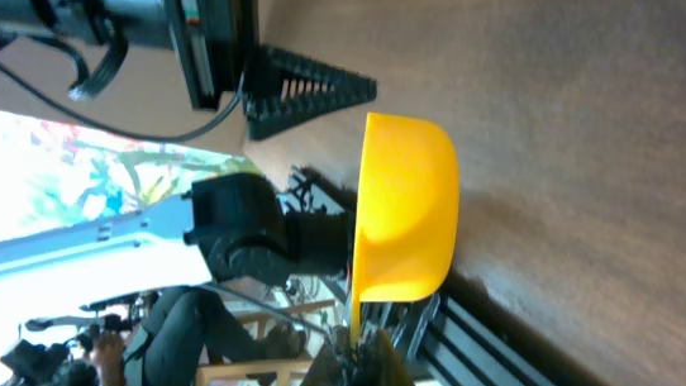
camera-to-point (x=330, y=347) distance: 3 inches
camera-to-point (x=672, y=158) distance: 8 inches
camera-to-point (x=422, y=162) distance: 4 inches
